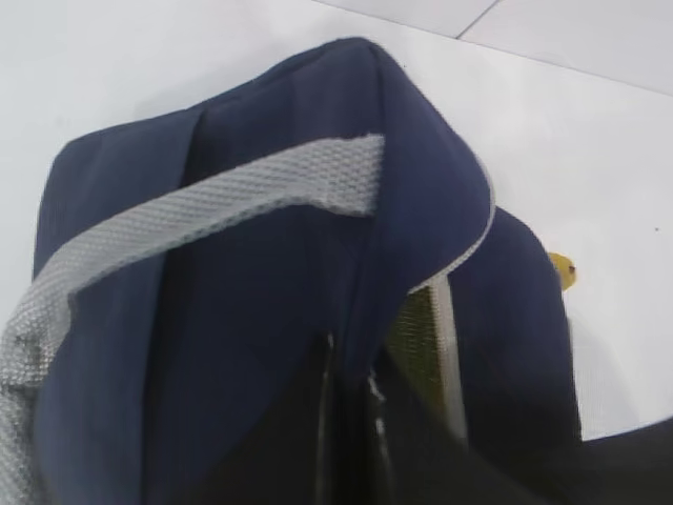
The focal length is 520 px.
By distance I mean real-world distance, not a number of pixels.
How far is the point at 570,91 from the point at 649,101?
136 mm

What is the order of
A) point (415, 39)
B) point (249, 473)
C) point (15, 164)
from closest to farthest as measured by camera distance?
1. point (249, 473)
2. point (15, 164)
3. point (415, 39)

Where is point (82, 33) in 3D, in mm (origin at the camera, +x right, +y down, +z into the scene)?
(-150, -120, 309)

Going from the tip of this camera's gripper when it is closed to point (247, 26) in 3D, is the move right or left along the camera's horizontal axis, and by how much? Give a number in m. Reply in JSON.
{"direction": "left", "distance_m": 0.065}

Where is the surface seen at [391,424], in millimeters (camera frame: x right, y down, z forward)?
(8, 29, 80)

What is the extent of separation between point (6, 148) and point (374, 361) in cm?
25.9

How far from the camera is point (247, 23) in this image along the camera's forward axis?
0.368 m

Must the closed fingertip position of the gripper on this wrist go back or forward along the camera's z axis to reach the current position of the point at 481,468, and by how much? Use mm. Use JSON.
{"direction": "back", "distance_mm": 51}

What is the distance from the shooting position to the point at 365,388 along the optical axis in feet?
0.302

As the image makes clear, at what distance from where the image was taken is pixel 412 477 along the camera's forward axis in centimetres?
6.6

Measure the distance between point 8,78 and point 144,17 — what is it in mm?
91

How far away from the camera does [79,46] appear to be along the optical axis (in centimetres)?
30.6

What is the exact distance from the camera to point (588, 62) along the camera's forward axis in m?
0.537

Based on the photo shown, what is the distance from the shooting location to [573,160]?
1.691ft

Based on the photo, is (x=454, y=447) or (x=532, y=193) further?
(x=532, y=193)

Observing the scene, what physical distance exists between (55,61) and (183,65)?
0.240 ft

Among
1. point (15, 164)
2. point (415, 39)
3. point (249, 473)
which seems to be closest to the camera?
point (249, 473)

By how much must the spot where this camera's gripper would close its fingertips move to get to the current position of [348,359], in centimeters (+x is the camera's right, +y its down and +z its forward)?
(0.0, -1.1, -2.0)

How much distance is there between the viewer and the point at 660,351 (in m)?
0.508

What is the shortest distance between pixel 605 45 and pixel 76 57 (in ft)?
1.535

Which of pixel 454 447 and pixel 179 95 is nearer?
pixel 454 447

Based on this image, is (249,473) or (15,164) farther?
(15,164)

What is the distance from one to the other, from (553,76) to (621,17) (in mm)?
82

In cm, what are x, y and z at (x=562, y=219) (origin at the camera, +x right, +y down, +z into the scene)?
(21.1, -1.5, 48.7)

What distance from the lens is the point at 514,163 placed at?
0.475 m

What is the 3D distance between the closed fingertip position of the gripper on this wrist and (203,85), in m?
0.271

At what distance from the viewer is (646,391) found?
19.04 inches
